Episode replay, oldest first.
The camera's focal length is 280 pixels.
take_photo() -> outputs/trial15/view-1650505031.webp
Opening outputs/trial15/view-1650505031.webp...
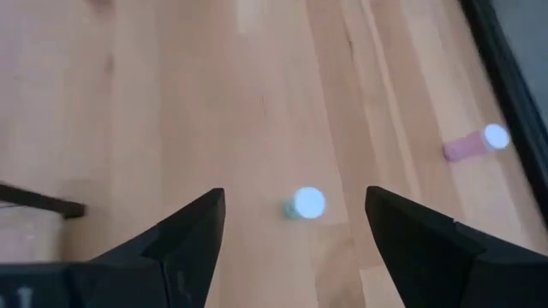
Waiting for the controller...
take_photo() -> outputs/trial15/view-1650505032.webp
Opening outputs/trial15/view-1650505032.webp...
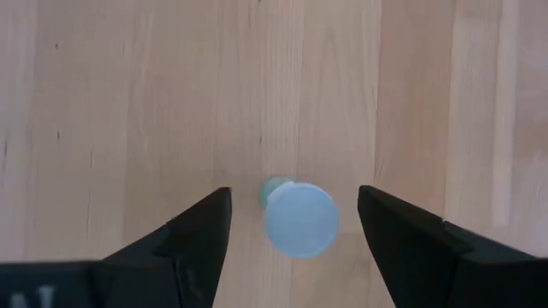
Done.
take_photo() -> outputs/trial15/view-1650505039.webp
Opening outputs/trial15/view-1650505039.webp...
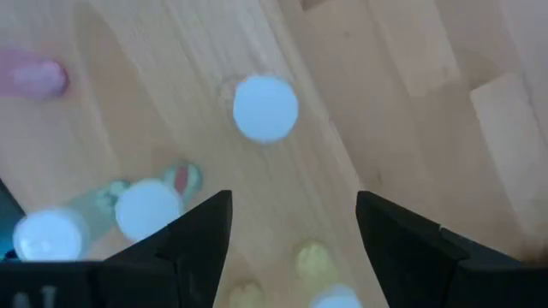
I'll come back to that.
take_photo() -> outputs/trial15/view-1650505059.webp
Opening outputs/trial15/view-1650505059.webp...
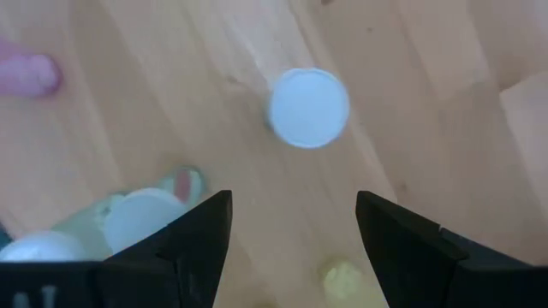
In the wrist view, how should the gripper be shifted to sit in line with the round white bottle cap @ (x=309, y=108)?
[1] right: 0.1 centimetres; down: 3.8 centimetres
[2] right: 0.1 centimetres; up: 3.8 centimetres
[2]
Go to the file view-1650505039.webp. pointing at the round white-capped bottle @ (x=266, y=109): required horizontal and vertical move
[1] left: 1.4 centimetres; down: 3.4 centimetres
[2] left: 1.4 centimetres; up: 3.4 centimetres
[2]
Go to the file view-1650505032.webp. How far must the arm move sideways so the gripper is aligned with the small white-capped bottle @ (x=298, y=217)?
Left: 0.2 centimetres.
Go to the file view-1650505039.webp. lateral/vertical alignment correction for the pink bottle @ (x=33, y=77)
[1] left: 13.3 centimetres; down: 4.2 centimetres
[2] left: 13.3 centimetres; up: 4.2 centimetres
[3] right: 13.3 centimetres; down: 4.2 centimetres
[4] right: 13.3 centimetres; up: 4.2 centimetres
[2]
